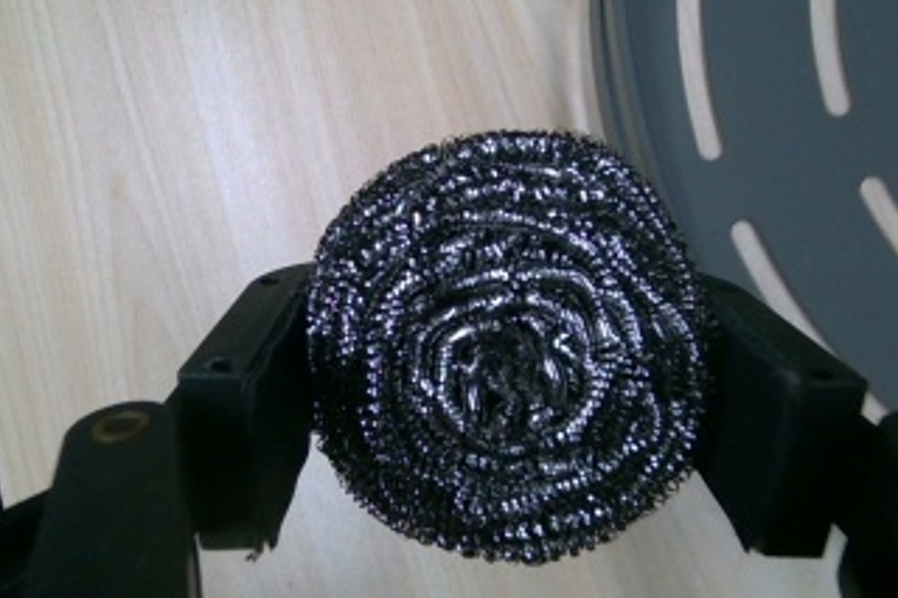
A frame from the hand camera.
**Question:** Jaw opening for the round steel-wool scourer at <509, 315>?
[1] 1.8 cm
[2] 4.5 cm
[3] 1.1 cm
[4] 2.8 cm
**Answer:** [2]

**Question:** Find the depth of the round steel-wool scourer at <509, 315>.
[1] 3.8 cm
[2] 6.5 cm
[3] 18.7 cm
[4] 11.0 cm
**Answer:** [2]

